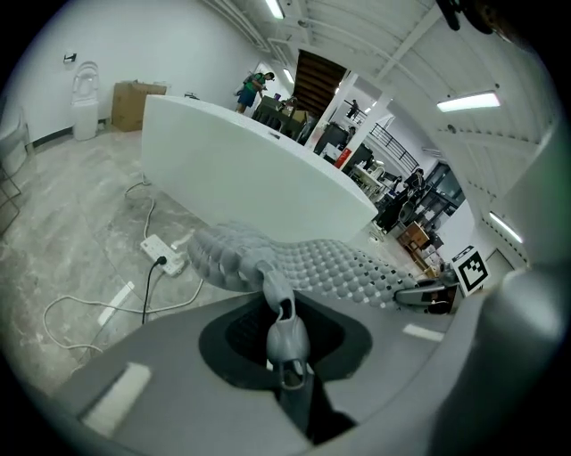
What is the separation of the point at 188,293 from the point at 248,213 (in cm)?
44.0

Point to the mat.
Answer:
[303,263]

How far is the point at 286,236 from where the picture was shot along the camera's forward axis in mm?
623

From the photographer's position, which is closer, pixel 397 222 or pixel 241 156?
pixel 241 156

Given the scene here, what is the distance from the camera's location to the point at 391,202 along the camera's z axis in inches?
99.92

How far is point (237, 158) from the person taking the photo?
1.609 feet

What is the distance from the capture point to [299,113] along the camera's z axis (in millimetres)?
2450

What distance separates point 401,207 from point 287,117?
120.92 inches

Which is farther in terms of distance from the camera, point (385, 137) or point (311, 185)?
point (385, 137)

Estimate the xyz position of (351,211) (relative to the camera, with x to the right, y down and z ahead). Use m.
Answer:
(0.262, -0.054, 0.478)

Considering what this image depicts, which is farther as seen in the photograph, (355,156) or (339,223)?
(355,156)

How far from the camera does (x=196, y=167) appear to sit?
56.1cm

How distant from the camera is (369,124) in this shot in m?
2.204

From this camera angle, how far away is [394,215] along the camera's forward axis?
99.78 inches

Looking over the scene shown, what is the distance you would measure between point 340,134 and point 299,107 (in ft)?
7.201

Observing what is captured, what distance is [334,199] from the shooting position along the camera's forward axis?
0.474 metres

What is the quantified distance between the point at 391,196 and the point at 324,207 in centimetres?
336.2

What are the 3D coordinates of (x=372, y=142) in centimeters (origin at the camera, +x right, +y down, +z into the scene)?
(538.2, -494.1, 637.7)
